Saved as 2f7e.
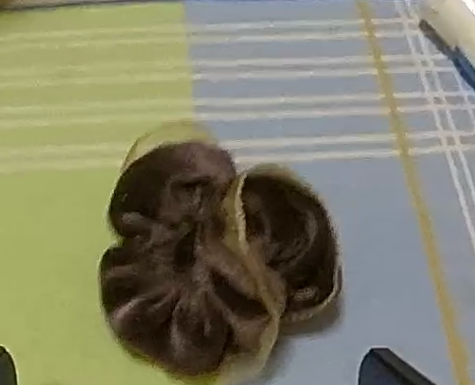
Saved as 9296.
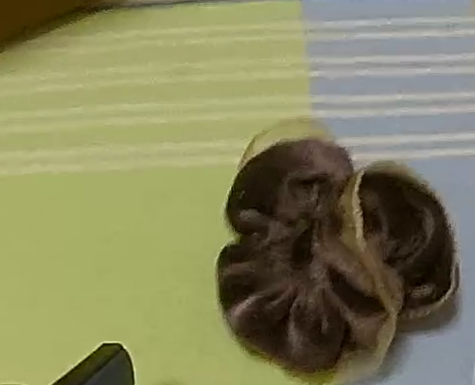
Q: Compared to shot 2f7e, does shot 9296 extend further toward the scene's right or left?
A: Left
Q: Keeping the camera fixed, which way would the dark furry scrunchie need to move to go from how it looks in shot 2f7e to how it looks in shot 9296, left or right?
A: Right
